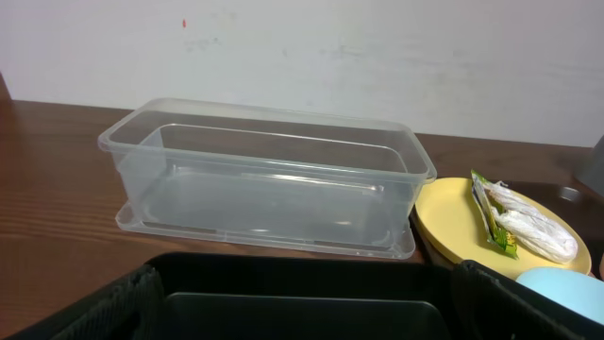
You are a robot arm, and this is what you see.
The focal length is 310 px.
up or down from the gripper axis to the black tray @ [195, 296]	Down
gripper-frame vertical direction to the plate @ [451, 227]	Down
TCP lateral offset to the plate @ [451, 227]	Right: 18 cm
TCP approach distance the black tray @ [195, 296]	12 cm
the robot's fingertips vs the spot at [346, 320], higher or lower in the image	Higher
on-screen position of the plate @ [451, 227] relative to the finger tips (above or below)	Above
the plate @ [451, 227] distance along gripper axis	24 cm
